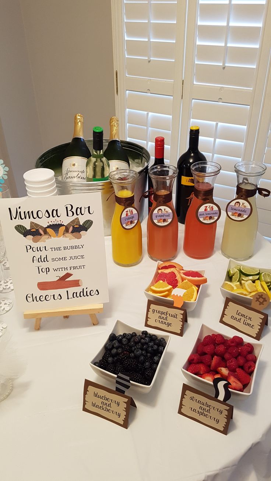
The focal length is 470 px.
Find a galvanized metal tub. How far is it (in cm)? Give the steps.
Pixel: (102, 187)
Endpoints: (35, 167), (146, 184)
Size in pixels = √((146 − 35)² + (184 − 167)²) = 112 px
Physical size ≈ 33.0 cm
Distance from the camera = focal length × physical size / size in pixels = 470 × 33.0 / 112 = 138.5 cm
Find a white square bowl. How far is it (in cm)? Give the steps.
Pixel: (209, 384)
Endpoints: (190, 351), (256, 370)
Size in pixels = √((256 − 190)² + (370 − 351)²) = 69 px
Physical size ≈ 14.4 cm
Distance from the camera = focal length × physical size / size in pixels = 470 × 14.4 / 69 = 98.1 cm
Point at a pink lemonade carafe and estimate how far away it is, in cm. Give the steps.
Pixel: (201, 212)
Endpoints: (197, 257), (206, 160)
Size in pixels = √((206 − 197)² + (257 − 160)²) = 97 px
Physical size ≈ 26.3 cm
Distance from the camera = focal length × physical size / size in pixels = 470 × 26.3 / 97 = 127.4 cm
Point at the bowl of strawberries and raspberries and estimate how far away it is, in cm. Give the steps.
Pixel: (222, 360)
Endpoints: (191, 352), (256, 368)
Size in pixels = √((256 − 191)² + (368 − 352)²) = 67 px
Physical size ≈ 14.0 cm
Distance from the camera = focal length × physical size / size in pixels = 470 × 14.0 / 67 = 98.2 cm
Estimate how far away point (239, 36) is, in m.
1.797
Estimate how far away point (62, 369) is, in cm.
103.0
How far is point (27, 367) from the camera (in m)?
1.039
